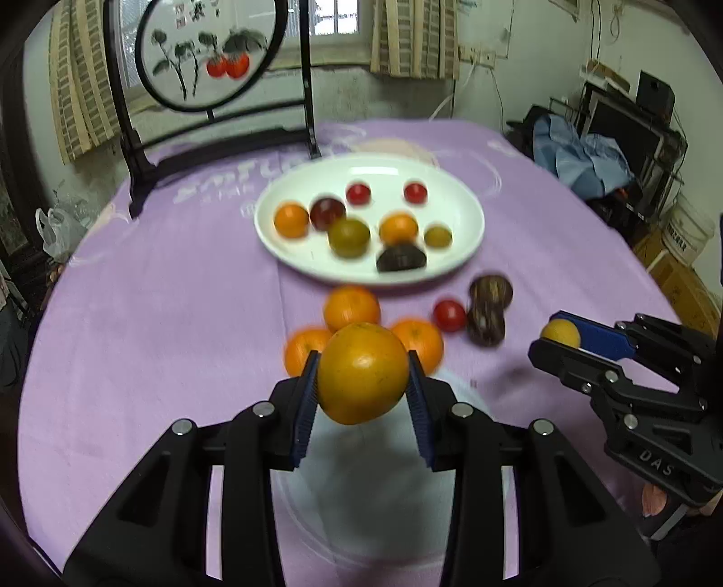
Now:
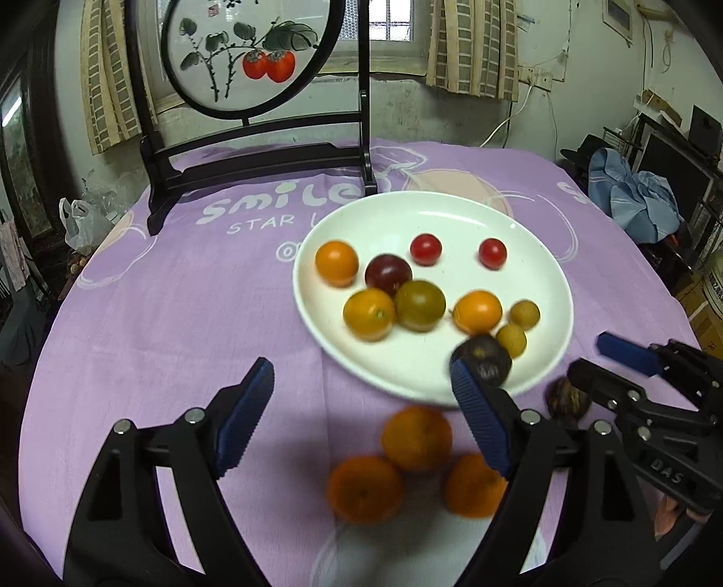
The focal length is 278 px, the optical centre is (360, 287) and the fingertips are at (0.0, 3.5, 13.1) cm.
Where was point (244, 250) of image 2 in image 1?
[215, 214]
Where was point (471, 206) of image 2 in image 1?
[397, 160]
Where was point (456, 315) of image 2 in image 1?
[381, 233]
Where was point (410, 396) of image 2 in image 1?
[341, 278]
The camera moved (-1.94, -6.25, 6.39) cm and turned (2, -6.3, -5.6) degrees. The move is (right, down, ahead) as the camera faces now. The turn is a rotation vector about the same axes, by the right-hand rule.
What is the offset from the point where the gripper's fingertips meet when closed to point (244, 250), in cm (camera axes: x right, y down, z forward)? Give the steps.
Match in image 1: (215, 214)
Lens distortion: too large to triangulate
Estimated depth ≈ 28.6 cm
Right of the camera ≈ -12.9 cm
Down from the camera ≈ -4.0 cm
Offset = (right, down, depth) − fingertips = (-12.9, -4.0, 28.6) − (0.0, 3.5, 13.1) = (-12.9, -7.5, 15.5) cm
If I closed now, would that point be between the fingertips? no
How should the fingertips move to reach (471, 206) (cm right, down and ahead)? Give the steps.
Match in image 1: (397, 160)
Lens distortion: too large to triangulate
Estimated depth ≈ 30.4 cm
Right of the camera ≈ 13.3 cm
Down from the camera ≈ -9.6 cm
Offset = (right, down, depth) − fingertips = (13.3, -9.6, 30.4) − (0.0, 3.5, 13.1) = (13.3, -13.1, 17.3) cm
If I closed now, would that point be between the fingertips? no
